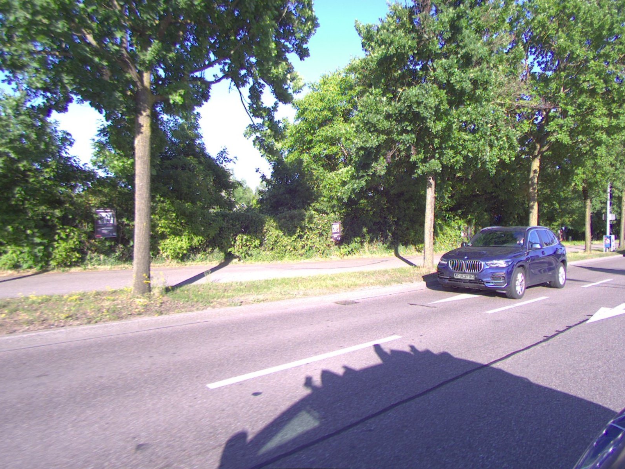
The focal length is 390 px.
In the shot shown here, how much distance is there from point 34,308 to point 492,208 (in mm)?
32795

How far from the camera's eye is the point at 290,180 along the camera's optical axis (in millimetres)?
20113

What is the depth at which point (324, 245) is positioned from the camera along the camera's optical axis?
684 inches

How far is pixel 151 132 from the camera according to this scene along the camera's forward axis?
25.2 feet

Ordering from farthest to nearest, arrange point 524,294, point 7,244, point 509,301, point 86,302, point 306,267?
point 306,267, point 7,244, point 524,294, point 509,301, point 86,302

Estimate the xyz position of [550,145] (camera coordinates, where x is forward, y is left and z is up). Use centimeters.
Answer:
(2105, -1287, 463)

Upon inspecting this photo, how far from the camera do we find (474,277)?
31.9 ft

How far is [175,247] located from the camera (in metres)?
12.6

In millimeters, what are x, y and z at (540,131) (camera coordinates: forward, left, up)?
(20478, -11983, 5196)

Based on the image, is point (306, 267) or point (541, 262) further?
point (306, 267)

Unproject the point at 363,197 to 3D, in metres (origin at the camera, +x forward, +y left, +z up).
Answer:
(24.71, -3.26, 2.29)

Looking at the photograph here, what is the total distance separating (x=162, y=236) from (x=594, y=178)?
86.2 ft

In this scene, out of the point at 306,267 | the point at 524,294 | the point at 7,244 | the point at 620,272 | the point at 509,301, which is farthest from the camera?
the point at 620,272

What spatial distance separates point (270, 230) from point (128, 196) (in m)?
5.38

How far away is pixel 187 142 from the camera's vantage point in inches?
614

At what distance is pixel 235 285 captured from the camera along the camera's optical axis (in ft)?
32.5

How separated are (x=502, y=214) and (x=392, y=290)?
96.5 feet

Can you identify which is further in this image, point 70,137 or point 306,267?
point 306,267

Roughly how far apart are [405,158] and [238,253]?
807 centimetres

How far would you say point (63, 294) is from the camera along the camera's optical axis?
7.77 metres

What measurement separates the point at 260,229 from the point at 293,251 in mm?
1834

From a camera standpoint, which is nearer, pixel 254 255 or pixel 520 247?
pixel 520 247

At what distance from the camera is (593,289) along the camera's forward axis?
10537 mm
